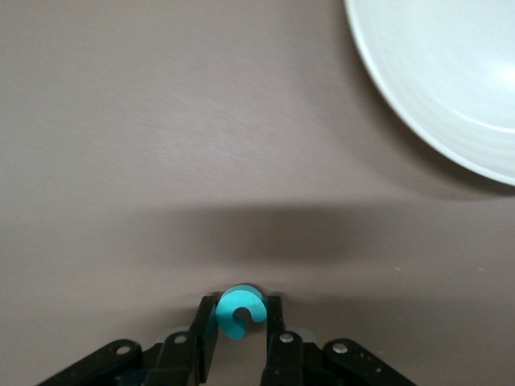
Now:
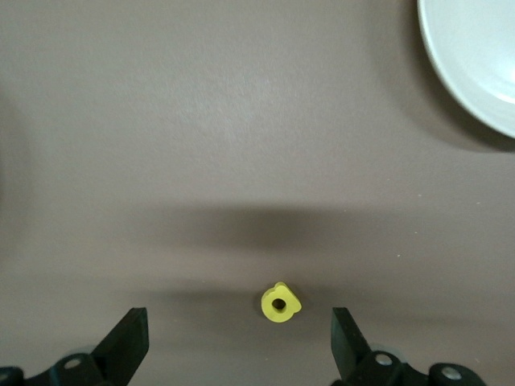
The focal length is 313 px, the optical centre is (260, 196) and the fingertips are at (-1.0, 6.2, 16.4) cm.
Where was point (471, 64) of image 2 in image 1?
[438, 84]
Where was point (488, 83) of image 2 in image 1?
[461, 107]
